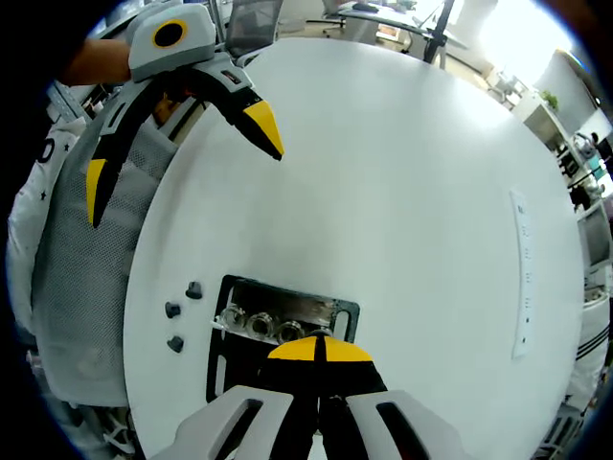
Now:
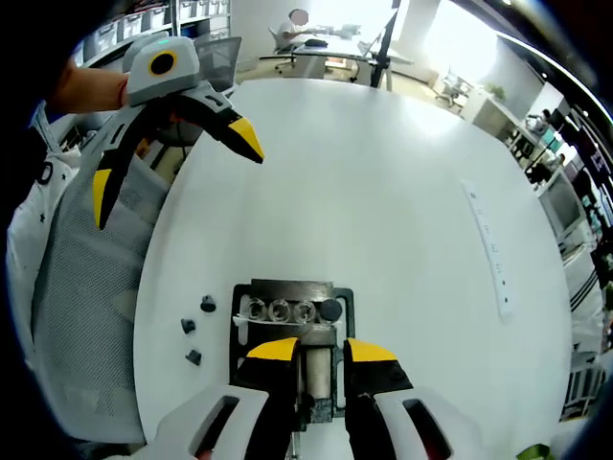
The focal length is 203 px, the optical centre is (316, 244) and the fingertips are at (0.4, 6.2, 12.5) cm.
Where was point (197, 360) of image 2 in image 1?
[179, 347]
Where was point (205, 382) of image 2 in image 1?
[185, 370]
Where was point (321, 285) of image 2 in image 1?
[318, 303]
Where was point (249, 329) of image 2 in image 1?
[226, 334]
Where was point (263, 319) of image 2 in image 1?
[241, 330]
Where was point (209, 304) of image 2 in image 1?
[194, 293]
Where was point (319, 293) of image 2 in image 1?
[313, 312]
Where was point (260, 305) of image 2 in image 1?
[239, 314]
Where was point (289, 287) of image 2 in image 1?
[279, 299]
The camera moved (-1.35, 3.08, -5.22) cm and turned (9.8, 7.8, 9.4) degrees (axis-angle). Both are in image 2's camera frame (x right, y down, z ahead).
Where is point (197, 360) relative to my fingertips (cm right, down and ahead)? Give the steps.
Same point in image 1: (179, 347)
Lens distortion: too large to triangulate
Estimated depth ~ 16.9 cm
Right of the camera ~ -13.2 cm
Down from the camera ~ 12.8 cm
From the fingertips = (right, down, depth) - fingertips = (-13.2, 12.8, 16.9) - (0.4, 6.2, 12.5) = (-13.6, 6.6, 4.4) cm
If I closed now, would that point be between the fingertips? no
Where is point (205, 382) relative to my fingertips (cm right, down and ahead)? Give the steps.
Same point in image 1: (185, 370)
Lens distortion: too large to triangulate
Estimated depth ~ 16.6 cm
Right of the camera ~ -12.7 cm
Down from the camera ~ 15.8 cm
From the fingertips = (right, down, depth) - fingertips = (-12.7, 15.8, 16.6) - (0.4, 6.2, 12.5) = (-13.1, 9.6, 4.1) cm
If I closed now, would that point be between the fingertips? no
